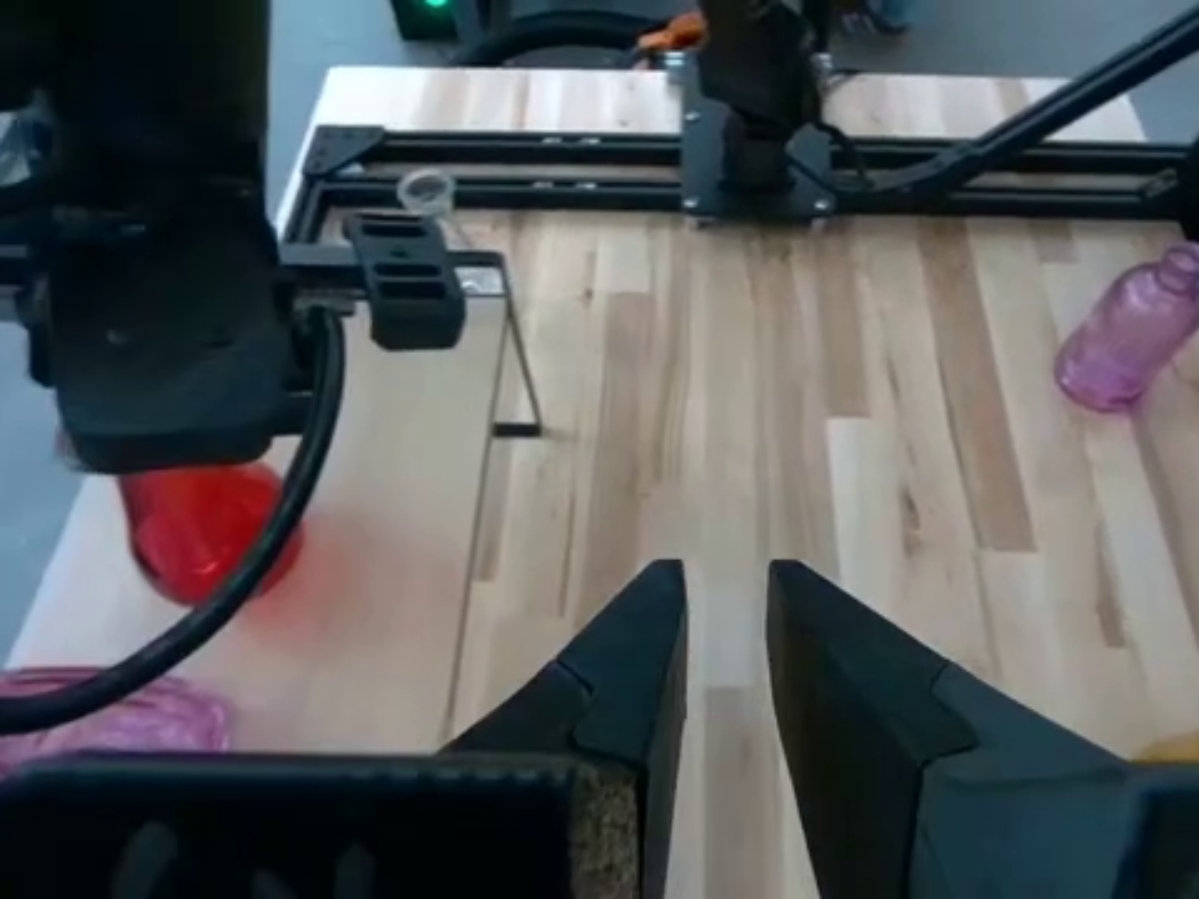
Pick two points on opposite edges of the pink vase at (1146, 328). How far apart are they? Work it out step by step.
Actual size ≈ 6.0 cm
Opposite edges: (1104, 293), (1175, 353)
Size in pixels = √((1175 − 1104)² + (353 − 293)²) = 93 px
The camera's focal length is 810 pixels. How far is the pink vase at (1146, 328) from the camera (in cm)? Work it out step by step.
Distance = focal length × actual size / size in pixels = 810 × 6.0 / 93 = 52.3 cm
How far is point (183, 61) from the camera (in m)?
0.185
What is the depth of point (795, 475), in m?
0.564
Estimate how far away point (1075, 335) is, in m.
0.586
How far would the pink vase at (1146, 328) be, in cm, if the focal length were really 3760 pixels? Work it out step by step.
Distance = focal length × actual size / size in pixels = 3760 × 6.0 / 93 = 242.6 cm
